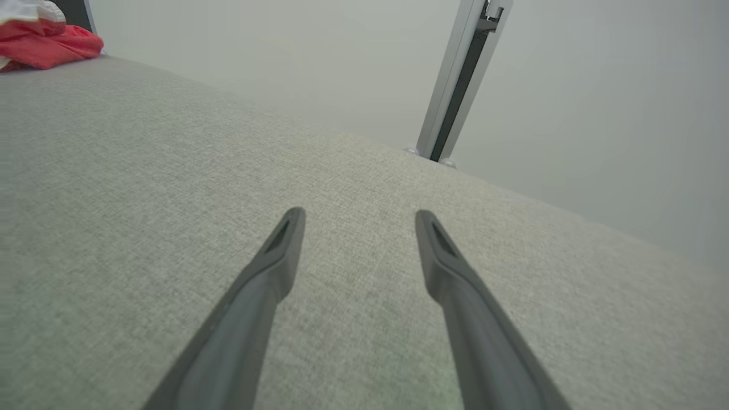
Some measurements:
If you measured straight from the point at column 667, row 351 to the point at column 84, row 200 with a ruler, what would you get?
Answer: 12.1 in
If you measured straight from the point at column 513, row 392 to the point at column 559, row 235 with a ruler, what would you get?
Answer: 7.5 in
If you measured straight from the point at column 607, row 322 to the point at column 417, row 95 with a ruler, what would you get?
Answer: 18.4 in
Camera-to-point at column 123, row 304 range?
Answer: 4.0 in
